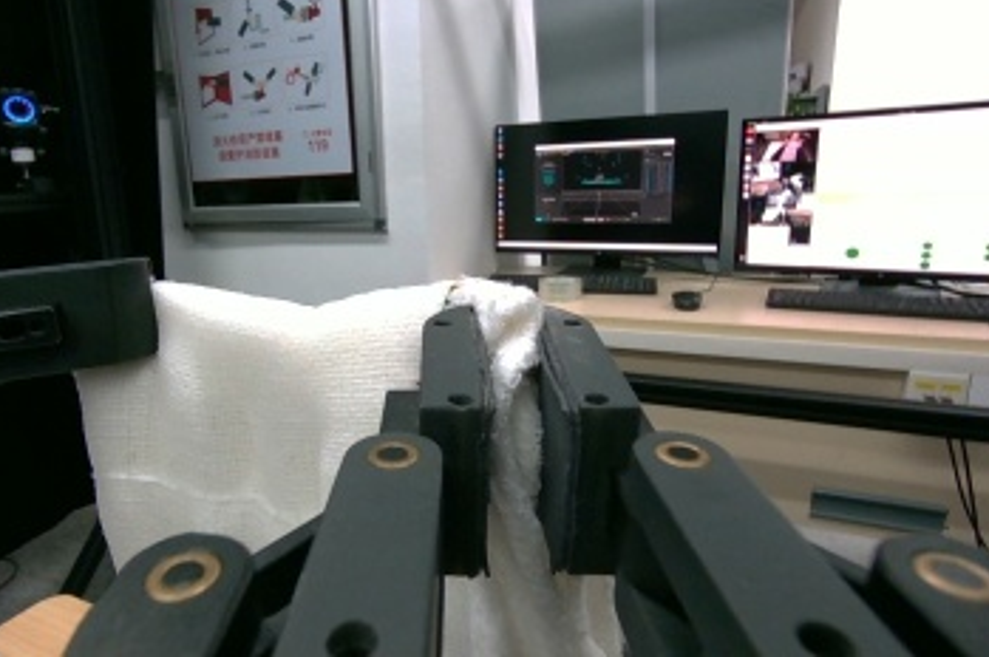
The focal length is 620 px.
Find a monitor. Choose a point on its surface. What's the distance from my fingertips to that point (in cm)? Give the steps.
Where the fingertips would meet: at (498, 352), depth ≈ 11.2 cm
Monitor: at (894, 196), depth ≈ 130.5 cm
Forward = object depth - fingertip depth = 130.5 - 11.2 = 119.3 cm
Right of the fingertips ≈ 94.1 cm
Down from the fingertips ≈ -26.3 cm
Total distance = √(forward² + right² + down²) = √(119.3² + 94.1² + (-26.3)²) = 154.2 cm
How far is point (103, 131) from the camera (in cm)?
138.3
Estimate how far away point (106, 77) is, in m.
1.368
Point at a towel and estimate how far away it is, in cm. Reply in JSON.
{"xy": [228, 420], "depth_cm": 13.5}
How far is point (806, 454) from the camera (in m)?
1.208
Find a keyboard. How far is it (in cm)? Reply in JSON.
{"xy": [979, 310], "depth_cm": 116.7}
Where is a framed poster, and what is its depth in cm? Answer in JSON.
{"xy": [267, 41], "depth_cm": 146.7}
